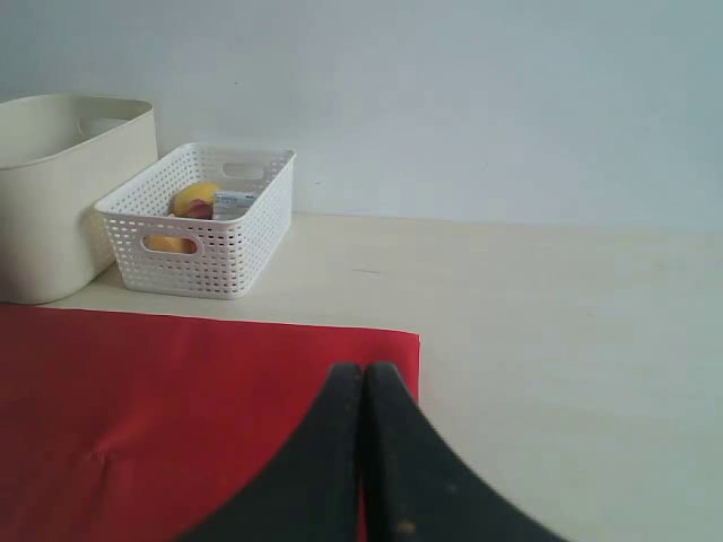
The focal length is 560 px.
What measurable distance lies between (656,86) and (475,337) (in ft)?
1.127

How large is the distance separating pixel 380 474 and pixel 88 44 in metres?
0.709

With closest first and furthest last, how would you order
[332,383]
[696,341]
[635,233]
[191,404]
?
[332,383]
[191,404]
[696,341]
[635,233]

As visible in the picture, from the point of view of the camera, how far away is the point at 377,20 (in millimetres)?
598

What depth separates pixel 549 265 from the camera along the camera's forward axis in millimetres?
611

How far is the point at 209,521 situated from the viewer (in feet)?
0.210

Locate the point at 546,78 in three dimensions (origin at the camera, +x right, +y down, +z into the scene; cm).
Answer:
(20.3, -18.5, 60.7)

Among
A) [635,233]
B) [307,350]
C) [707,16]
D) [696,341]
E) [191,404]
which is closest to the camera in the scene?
[191,404]

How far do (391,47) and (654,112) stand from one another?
11.59 inches

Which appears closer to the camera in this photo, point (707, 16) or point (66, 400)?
point (66, 400)

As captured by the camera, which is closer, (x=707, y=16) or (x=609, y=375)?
(x=609, y=375)

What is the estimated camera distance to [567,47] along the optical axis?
1.932 ft

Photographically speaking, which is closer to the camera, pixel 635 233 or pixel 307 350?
pixel 307 350

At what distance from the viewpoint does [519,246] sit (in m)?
0.649

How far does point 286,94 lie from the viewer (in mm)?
652

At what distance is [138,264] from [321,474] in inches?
20.17

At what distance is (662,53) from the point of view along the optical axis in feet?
1.901

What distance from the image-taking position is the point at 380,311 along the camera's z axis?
532mm

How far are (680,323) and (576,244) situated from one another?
160 mm

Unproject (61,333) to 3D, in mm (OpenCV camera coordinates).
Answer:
(-252, 72, 477)

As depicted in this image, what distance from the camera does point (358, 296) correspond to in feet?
1.813

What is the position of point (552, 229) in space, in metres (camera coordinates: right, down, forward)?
(0.240, -0.024, 0.692)

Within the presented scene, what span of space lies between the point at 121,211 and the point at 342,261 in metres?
0.232
